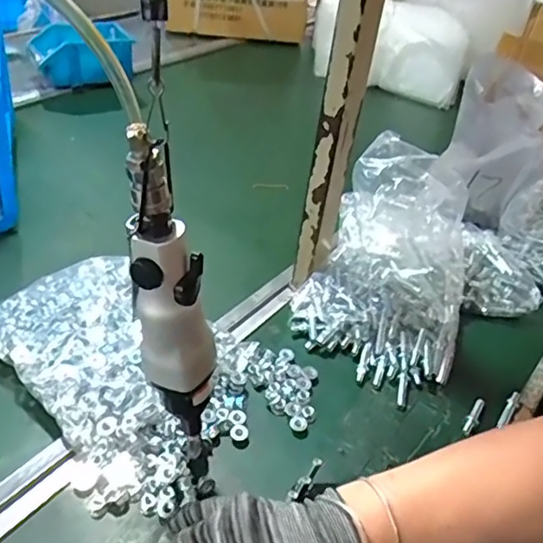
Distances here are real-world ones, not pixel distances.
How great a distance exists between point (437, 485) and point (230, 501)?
142 mm

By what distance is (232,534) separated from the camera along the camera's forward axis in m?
0.358

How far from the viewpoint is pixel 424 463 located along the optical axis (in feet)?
1.327

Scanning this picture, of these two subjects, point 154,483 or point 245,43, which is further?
point 245,43

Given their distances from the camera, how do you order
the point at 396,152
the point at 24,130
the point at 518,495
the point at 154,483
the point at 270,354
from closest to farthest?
the point at 518,495
the point at 154,483
the point at 270,354
the point at 396,152
the point at 24,130

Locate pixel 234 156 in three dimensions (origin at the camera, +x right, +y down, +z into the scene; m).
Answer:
(-0.067, -0.209, 1.032)

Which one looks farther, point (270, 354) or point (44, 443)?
point (270, 354)

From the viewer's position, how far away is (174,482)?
487mm

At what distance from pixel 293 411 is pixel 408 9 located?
0.983 meters

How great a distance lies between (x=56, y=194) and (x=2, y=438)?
0.413 m

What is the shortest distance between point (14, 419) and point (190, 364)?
0.744ft

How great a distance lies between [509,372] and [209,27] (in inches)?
44.33

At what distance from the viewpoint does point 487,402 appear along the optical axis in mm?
607

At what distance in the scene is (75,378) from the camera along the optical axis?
1.710 ft

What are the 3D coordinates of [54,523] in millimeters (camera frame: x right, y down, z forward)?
(-174, 202, 457)

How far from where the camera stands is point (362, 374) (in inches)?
23.77

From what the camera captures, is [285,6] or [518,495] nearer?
[518,495]

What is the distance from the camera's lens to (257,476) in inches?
20.39

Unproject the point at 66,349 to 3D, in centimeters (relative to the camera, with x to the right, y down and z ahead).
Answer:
(-20.0, 7.6, 55.5)

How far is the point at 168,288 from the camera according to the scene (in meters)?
0.377

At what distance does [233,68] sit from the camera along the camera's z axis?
4.586 ft

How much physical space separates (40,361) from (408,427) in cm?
36.7

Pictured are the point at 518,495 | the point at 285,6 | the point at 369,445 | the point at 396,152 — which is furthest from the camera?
the point at 285,6
